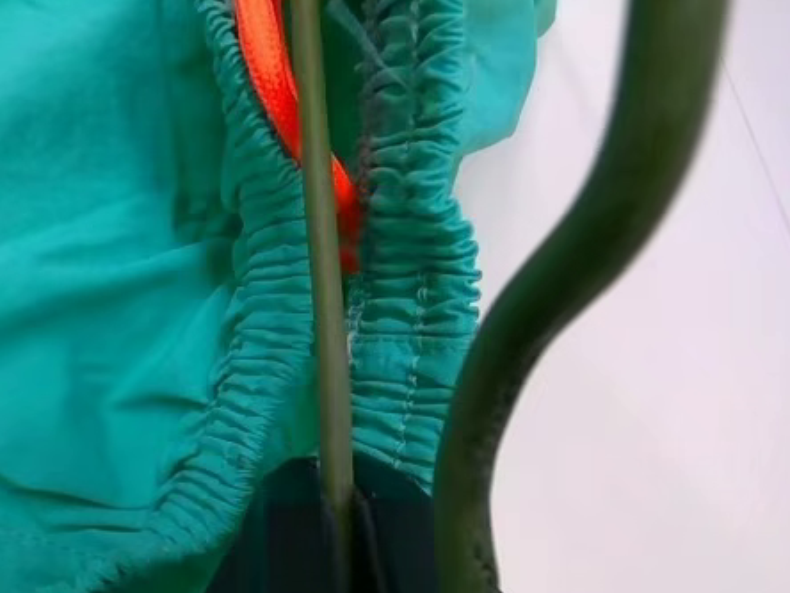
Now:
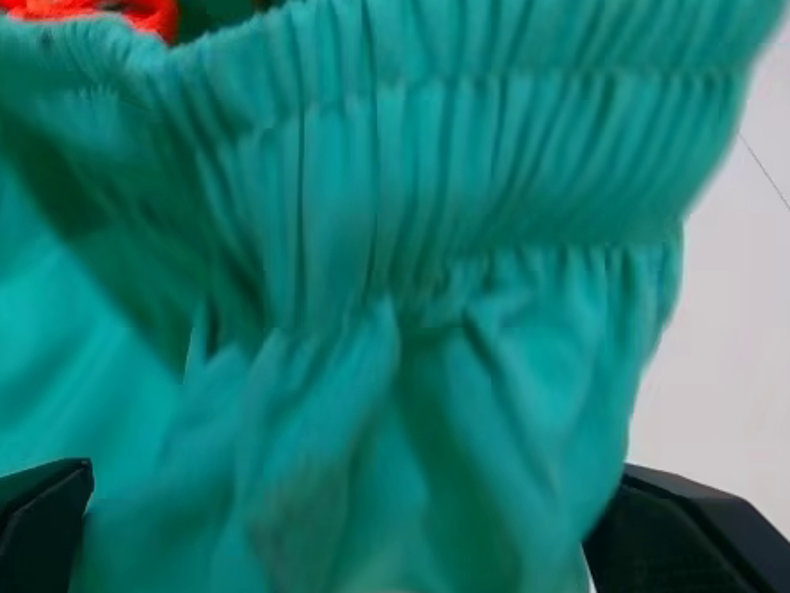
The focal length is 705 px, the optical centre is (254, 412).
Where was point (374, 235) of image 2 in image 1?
moved
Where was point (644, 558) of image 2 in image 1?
on the gripper
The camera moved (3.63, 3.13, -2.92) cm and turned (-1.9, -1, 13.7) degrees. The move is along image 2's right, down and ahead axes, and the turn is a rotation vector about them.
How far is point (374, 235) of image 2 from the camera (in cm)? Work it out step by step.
Same point in image 1: it moved, so can't triangulate
Depth by eye ~ 7.3 cm
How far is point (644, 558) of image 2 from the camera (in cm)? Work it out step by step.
Same point in image 1: it moves with the camera, so can't triangulate
Depth by eye ~ 8.2 cm
